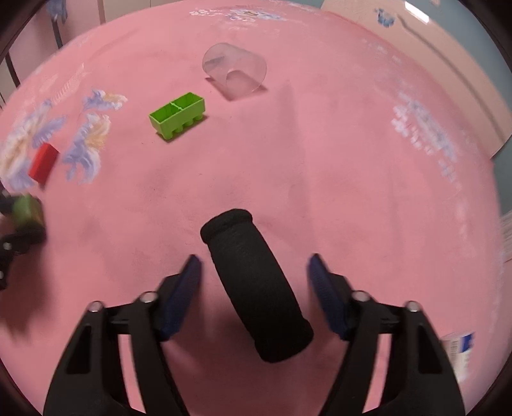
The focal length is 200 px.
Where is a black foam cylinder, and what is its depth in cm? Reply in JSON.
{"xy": [256, 284], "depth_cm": 8.5}
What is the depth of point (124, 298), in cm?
9.2
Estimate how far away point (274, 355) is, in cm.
7.7
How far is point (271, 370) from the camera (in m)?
0.090
